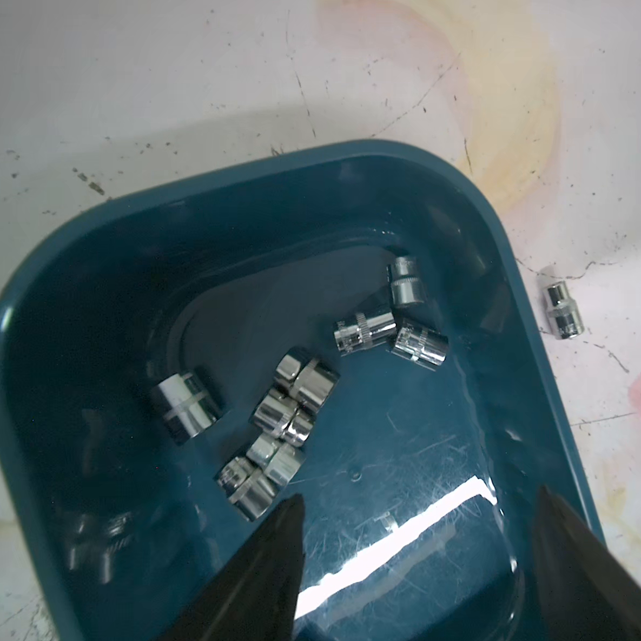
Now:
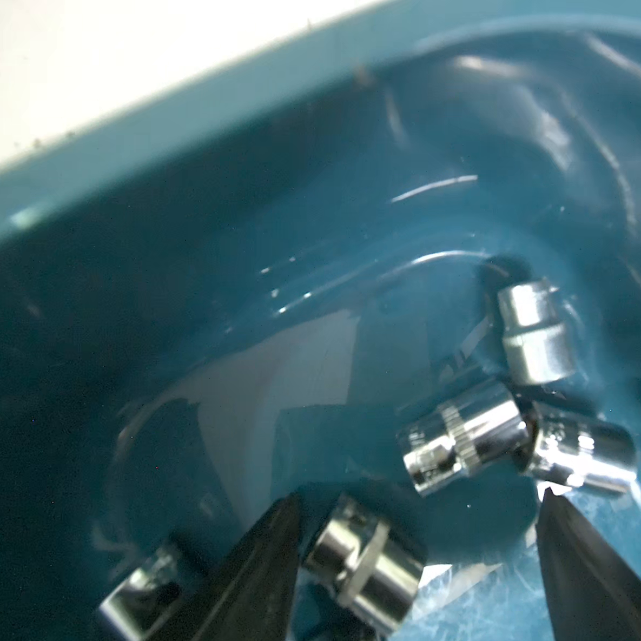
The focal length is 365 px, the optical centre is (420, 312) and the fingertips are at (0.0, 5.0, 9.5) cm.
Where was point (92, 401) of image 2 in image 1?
[174, 284]
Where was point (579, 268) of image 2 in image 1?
[430, 252]
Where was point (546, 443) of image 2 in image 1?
[403, 335]
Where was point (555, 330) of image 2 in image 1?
[414, 279]
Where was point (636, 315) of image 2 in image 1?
[454, 280]
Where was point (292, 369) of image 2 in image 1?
[281, 286]
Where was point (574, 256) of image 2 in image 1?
[429, 247]
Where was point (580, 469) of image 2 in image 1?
[418, 350]
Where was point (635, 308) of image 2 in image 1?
[454, 276]
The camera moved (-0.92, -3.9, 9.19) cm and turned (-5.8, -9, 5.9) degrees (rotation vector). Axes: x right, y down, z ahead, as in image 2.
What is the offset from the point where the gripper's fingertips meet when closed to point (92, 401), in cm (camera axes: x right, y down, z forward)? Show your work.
Same point in image 1: (174, 284)
Lens distortion: small
With the camera's turn undone = (174, 284) rotated by (5.8, 9, -5.9) degrees = (245, 271)
Disparity in x = 245 - 92 = 153 px
Pixels from centre = 245 - 420 = -175 px
Depth = (focal length * move right - pixels from centre * move ahead) / disparity = (365 * (-0.92) - (-175) * 9.19) / 153 = (-335.8 - (-1608.25)) / 153 = 1272.45 / 153 = 8.3 cm
Right of the camera = (x - centre x) * depth / focal length = (92 - 420) * 8.3 / 365 = -7.5 cm
Down from the camera = (y - centre y) * depth / focal length = (401 - 312) * 8.3 / 365 = 2.0 cm
Offset = (right, down, depth) - fingertips = (-7.5, 2.0, 8.3) - (0.0, 5.0, 9.5) = (-7.5, -3.0, -1.2) cm
If I closed now, would that point be between the fingertips? no
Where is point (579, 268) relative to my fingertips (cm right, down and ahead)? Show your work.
Same point in image 1: (430, 252)
Lens distortion: small
With the camera's turn undone = (430, 252) rotated by (5.8, 9, -5.9) degrees = (480, 208)
Disparity in x = 480 - 579 = -99 px
Pixels from centre = 480 - 420 = 60 px
Depth = (focal length * move right - pixels from centre * move ahead) / disparity = (365 * (-0.92) - 60 * 9.19) / (-99) = (-335.8 - 551.4) / (-99) = -887.2 / (-99) = 9.0 cm
Right of the camera = (x - centre x) * depth / focal length = (579 - 420) * 9.0 / 365 = 3.9 cm
Down from the camera = (y - centre y) * depth / focal length = (268 - 312) * 9.0 / 365 = -1.1 cm
Offset = (right, down, depth) - fingertips = (3.9, -1.1, 9.0) - (0.0, 5.0, 9.5) = (3.9, -6.1, -0.5) cm
If I closed now, would that point be between the fingertips? no
